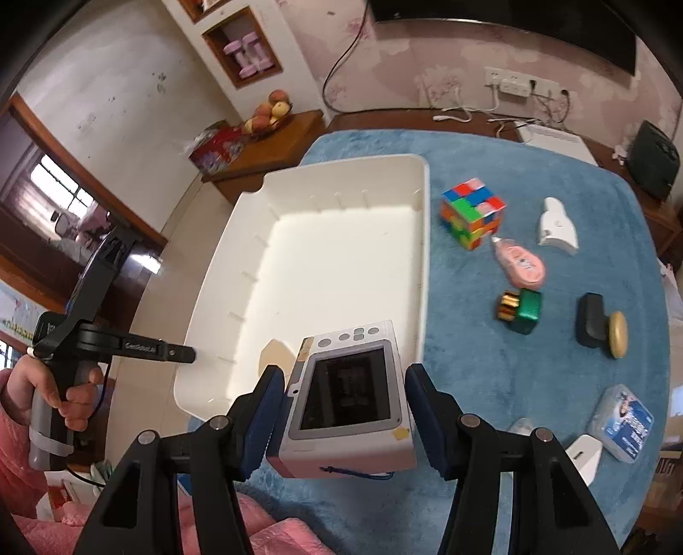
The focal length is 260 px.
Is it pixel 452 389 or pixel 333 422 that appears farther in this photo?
pixel 452 389

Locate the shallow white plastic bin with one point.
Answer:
[423,273]

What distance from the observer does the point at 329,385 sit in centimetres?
11.6

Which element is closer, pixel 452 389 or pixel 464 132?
pixel 452 389

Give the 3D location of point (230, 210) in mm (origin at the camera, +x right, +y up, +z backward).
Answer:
(-783, 627, -1601)

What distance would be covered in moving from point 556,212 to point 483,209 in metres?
0.132

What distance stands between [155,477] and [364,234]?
0.333 m

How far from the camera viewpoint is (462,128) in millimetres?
801

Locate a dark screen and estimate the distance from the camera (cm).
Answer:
(348,395), 10.7 cm

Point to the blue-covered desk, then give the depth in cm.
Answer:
(534, 376), 21.4 cm

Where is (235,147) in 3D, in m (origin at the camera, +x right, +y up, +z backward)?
(-0.471, 0.666, -0.919)

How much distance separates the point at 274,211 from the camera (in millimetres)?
384

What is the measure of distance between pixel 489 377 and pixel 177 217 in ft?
7.729

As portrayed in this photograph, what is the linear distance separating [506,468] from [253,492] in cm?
30.3

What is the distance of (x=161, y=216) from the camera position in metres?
1.725

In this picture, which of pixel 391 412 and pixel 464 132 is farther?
pixel 464 132

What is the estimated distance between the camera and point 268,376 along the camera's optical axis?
0.103 metres

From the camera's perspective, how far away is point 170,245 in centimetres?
171.1

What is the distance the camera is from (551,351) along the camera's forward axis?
0.216 meters

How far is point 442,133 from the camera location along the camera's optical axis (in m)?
0.386
